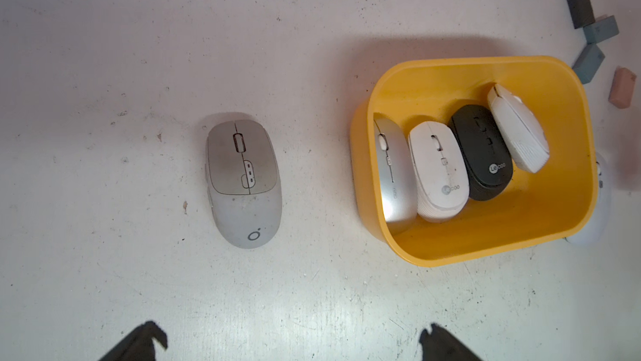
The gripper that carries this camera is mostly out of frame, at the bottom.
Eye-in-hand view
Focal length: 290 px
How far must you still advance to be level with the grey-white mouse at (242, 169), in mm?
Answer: 158 mm
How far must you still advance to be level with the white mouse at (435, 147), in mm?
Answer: 218 mm
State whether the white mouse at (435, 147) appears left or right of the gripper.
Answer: Right
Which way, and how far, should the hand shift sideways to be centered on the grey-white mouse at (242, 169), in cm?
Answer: Left 3.8 cm
